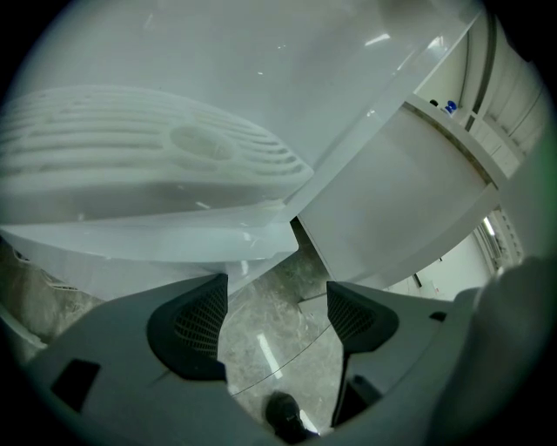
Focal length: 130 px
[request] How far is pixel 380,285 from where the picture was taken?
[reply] About 29.9 centimeters
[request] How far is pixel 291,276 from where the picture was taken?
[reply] About 58.7 centimeters
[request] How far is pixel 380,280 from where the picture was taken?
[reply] About 30.2 centimeters
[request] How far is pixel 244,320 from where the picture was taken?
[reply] About 36.7 centimeters
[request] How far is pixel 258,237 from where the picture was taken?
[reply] About 10.0 centimeters
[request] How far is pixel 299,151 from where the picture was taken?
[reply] About 7.6 centimeters
